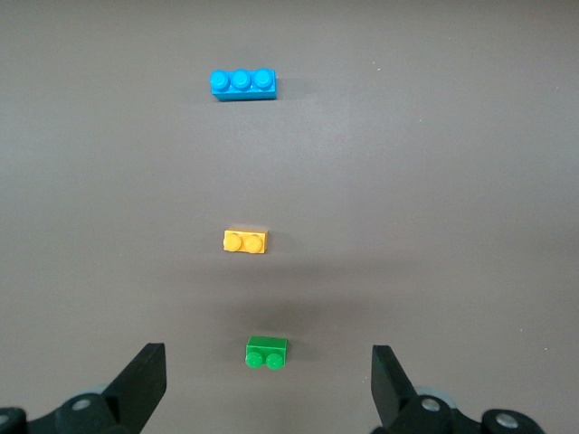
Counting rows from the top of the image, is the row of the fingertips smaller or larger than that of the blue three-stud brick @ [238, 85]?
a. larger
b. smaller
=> a.
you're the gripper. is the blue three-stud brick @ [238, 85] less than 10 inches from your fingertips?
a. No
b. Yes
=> a.
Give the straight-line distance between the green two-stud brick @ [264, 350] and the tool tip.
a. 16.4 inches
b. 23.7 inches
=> a.
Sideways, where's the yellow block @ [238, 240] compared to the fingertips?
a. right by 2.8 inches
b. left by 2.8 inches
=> b.
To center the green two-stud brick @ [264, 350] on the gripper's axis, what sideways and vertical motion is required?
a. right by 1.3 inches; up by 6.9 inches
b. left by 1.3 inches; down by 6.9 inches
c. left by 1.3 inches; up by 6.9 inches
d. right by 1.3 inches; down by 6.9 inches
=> b.
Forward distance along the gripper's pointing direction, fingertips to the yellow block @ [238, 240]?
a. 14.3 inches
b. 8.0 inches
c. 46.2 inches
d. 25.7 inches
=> a.
